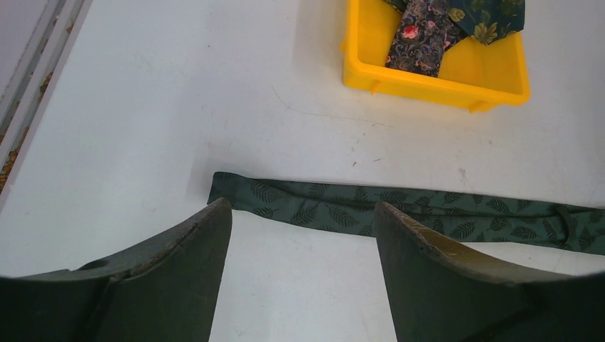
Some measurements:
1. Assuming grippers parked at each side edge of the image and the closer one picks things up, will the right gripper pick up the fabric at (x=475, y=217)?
Yes.
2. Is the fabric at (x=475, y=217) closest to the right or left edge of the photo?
Right.
